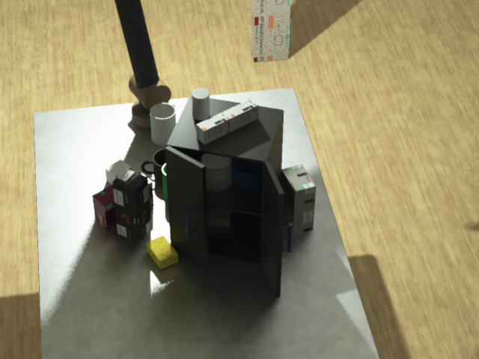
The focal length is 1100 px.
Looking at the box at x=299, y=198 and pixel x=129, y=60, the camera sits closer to the box at x=299, y=198.
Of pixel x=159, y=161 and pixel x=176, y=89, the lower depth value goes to pixel x=159, y=161.
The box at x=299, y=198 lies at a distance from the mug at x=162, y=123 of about fifty-six centimetres.
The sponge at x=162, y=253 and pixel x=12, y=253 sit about one hundred six centimetres from each other.
